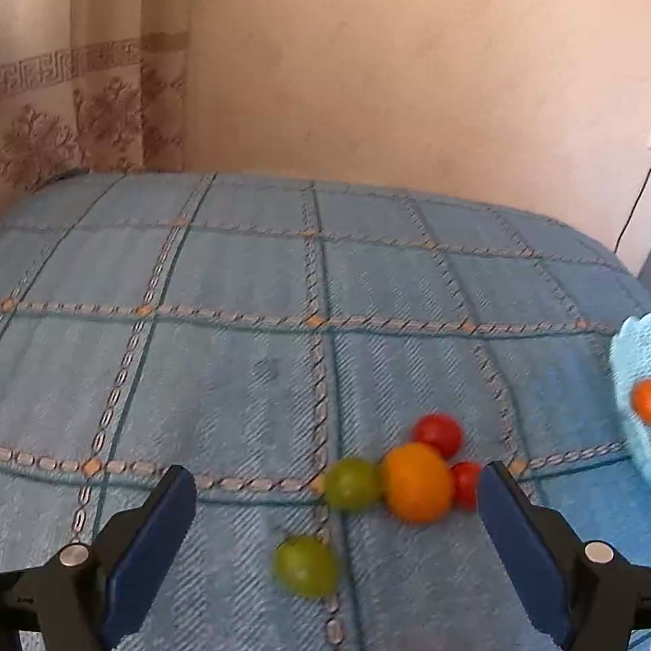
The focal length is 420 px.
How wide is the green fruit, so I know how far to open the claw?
Approx. 1.1 in.
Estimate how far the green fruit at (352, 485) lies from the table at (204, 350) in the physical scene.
Approx. 5.3 in.
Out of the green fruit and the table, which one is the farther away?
The table.
